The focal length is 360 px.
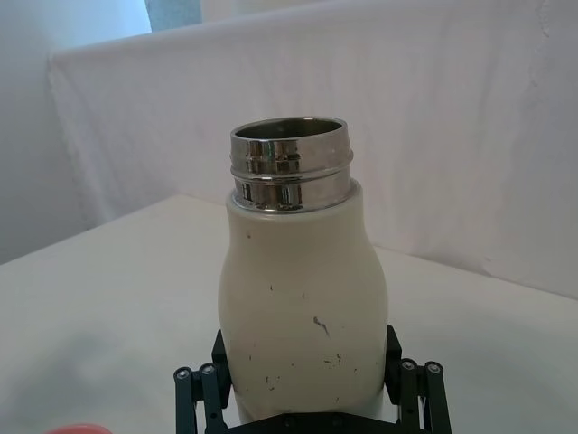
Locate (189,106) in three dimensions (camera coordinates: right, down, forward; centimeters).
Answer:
(-17.1, -19.4, 59.0)

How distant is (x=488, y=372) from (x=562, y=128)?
0.219 meters

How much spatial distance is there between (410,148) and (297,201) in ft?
1.064

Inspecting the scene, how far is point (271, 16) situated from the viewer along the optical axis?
1.457 feet

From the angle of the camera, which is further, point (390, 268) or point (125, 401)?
point (390, 268)

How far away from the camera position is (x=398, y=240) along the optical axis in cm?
46.1

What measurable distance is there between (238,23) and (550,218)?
437 mm

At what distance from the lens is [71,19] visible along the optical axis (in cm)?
80.5

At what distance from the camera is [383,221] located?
1.517ft

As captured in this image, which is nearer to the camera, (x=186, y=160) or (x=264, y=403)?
(x=264, y=403)

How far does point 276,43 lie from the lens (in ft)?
1.469

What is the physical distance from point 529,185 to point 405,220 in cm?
13.9

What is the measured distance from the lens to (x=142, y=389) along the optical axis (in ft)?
0.987

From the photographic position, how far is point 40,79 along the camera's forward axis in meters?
0.789

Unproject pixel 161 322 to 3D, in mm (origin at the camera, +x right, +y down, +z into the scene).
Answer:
(-140, 107, 380)

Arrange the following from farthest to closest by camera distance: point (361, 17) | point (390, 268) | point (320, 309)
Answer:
point (390, 268) > point (361, 17) > point (320, 309)

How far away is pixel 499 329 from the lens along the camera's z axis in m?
0.332

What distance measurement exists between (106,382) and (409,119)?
393 mm

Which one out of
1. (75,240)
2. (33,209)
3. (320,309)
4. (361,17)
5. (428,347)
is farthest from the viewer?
(33,209)

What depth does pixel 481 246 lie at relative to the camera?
397mm

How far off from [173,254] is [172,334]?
0.176 meters

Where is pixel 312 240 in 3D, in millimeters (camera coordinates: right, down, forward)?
(7, 6, 115)

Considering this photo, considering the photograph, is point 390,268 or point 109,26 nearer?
point 390,268
